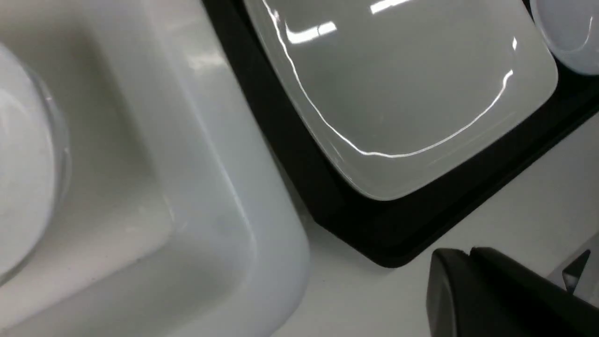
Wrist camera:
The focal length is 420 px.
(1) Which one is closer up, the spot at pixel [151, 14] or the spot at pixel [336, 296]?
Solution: The spot at pixel [151, 14]
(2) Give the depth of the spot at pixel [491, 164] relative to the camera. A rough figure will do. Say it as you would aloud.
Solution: Three hundred seventy-one millimetres
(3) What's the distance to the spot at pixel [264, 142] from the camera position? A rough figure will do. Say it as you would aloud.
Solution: One hundred fifty-nine millimetres
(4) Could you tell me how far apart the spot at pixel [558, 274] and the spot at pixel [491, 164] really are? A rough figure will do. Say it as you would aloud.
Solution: One hundred twenty-one millimetres
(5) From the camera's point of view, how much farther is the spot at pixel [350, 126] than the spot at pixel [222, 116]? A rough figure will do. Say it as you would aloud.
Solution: One hundred seventy-nine millimetres
